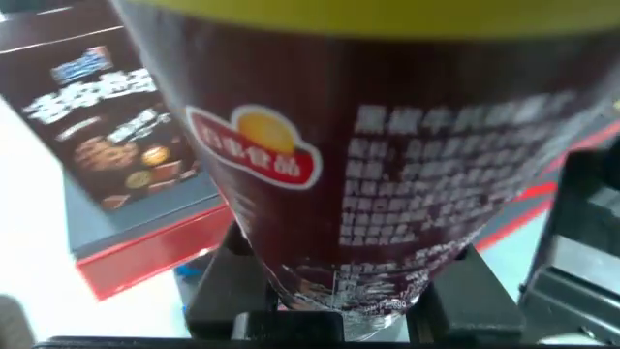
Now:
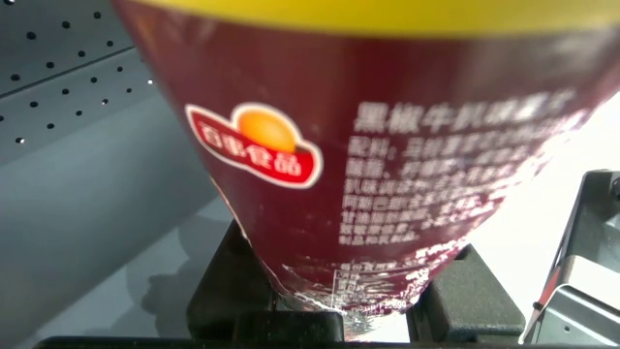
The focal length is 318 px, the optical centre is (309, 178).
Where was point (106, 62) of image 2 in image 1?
out of view
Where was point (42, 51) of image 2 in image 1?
out of view
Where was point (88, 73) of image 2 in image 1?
out of view
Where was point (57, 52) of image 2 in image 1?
out of view
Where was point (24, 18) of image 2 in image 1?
out of view
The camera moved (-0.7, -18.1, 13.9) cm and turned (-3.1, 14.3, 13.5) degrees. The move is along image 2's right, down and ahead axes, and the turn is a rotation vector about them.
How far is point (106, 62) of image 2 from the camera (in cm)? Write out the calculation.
In image 1: out of view, so can't triangulate
Estimated depth ≈ 28.5 cm
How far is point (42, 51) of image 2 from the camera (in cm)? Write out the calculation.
In image 1: out of view, so can't triangulate
Estimated depth ≈ 24.6 cm
